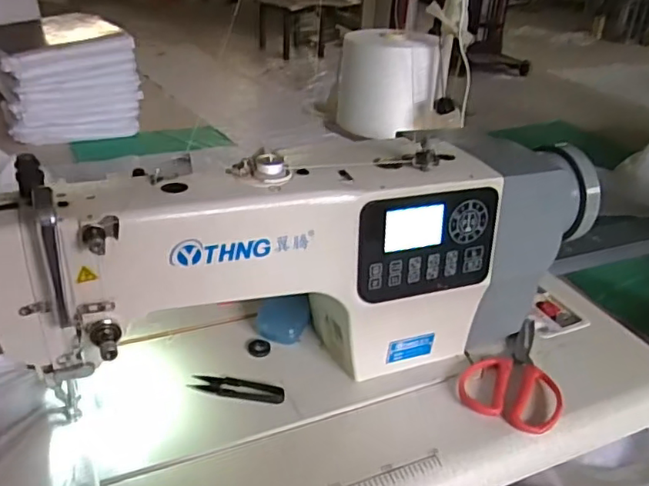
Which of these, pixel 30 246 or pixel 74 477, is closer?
pixel 30 246

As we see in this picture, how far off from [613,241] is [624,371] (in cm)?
90.7

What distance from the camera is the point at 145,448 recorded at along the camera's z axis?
537 mm

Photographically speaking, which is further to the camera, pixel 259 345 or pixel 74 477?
pixel 259 345

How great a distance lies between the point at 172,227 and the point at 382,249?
0.629 feet

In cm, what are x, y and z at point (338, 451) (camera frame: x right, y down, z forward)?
(1.3, 19.6, 55.0)

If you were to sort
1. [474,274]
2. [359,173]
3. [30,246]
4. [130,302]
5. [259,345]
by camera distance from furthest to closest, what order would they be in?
[259,345] > [474,274] > [359,173] > [130,302] > [30,246]

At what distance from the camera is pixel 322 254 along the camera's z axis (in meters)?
0.526

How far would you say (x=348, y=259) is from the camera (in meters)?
0.537

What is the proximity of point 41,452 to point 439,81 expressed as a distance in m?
0.733

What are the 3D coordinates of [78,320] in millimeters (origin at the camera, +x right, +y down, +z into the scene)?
(-195, 61, 468)

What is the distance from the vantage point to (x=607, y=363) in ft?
2.227

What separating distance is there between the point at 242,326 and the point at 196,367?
0.280ft

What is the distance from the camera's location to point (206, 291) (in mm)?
503

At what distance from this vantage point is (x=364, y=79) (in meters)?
0.978

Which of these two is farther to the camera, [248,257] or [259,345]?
[259,345]

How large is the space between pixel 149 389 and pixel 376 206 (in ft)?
0.984

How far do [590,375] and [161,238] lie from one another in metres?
0.503

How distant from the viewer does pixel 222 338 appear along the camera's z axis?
2.229 feet

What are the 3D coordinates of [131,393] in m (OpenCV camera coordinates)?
(-0.194, 0.152, 0.593)

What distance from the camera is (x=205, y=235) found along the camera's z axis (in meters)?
0.477

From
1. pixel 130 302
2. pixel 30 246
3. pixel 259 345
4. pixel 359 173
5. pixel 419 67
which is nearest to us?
pixel 30 246

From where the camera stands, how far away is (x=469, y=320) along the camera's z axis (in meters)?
0.659
